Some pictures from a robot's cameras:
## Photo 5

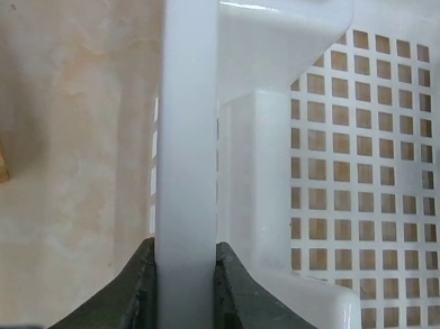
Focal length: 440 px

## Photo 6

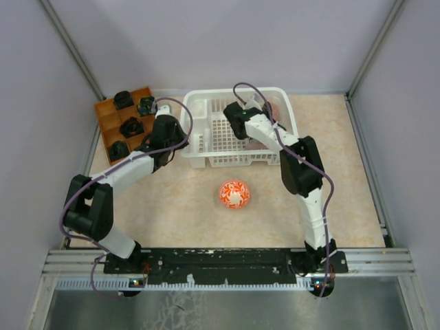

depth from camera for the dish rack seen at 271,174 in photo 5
Around 27.2 centimetres.

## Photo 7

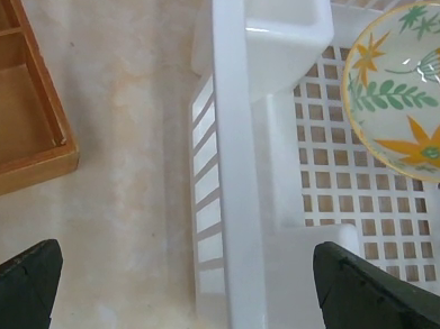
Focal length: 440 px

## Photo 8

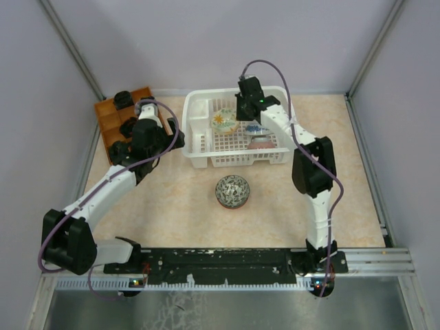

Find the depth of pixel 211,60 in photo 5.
About 12.8 centimetres from the camera.

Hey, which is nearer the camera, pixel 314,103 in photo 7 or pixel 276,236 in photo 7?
It looks like pixel 276,236 in photo 7 is nearer.

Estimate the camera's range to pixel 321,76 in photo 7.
Close to 40.1 centimetres.

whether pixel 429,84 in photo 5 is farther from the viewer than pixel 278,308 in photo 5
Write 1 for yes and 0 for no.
1

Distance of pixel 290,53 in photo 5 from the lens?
It's roughly 22.7 centimetres from the lens.

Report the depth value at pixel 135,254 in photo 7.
About 30.6 centimetres from the camera.

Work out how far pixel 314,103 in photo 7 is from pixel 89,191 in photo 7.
~20.5 centimetres

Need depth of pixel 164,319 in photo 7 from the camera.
Roughly 30.2 centimetres from the viewpoint.

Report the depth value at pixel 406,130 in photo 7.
Its depth is about 33.1 centimetres.

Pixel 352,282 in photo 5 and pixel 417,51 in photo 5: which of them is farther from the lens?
Pixel 417,51 in photo 5 is farther.

